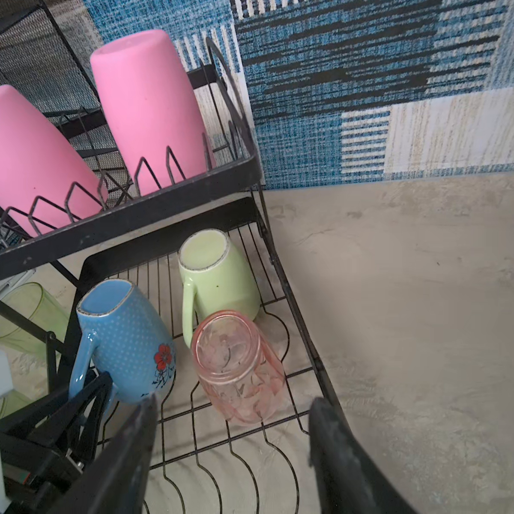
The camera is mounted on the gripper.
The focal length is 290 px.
Right now, the dish rack @ 216,464 is 247mm from the gripper tips.
The TCP must translate sideways to align with the blue mug, by 105mm to the left.
The approach-axis offset between the TCP and the blue mug is 154mm.
